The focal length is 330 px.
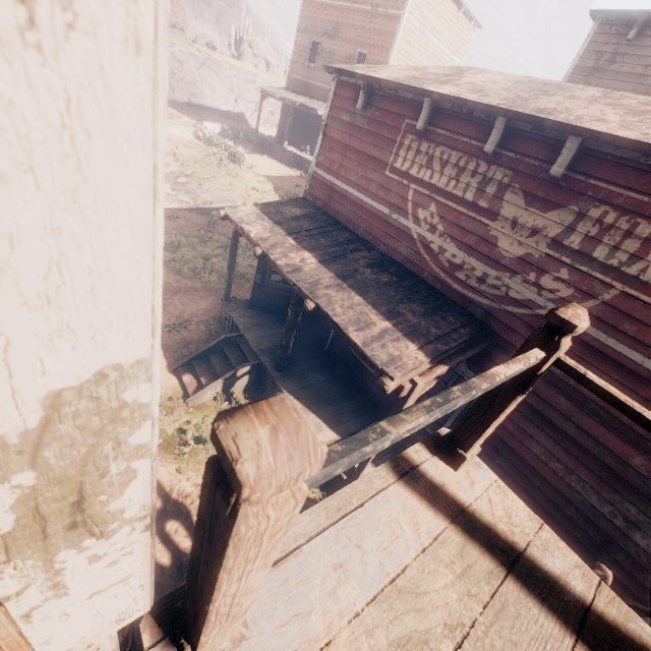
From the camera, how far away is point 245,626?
1087mm

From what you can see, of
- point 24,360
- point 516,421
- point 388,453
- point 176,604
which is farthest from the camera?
point 388,453

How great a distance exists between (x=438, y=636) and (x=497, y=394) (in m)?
1.12

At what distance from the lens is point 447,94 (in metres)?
5.35

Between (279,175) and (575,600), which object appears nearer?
(575,600)

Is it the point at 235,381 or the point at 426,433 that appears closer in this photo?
the point at 426,433

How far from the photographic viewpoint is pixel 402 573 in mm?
1486

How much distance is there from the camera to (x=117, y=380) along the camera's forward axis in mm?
453

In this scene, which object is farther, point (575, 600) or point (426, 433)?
point (426, 433)

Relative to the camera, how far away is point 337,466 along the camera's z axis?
738 millimetres

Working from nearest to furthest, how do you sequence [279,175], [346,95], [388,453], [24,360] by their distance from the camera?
[24,360] → [388,453] → [346,95] → [279,175]

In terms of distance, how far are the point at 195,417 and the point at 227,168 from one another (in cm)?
1595

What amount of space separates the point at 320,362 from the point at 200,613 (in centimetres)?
778

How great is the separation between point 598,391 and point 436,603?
1193 mm

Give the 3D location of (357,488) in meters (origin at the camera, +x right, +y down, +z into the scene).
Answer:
(0.17, 0.88, 1.76)

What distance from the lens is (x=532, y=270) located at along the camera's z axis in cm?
498

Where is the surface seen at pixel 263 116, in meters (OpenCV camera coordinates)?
(-6.94, -23.56, 36.69)

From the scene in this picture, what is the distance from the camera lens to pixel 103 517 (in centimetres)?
62

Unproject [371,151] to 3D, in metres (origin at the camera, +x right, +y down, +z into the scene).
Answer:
(1.00, -3.76, 7.02)

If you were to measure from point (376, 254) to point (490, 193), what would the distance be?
2.43 meters

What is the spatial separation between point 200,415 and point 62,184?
7887mm

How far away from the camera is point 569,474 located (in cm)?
497

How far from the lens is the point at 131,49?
0.88ft
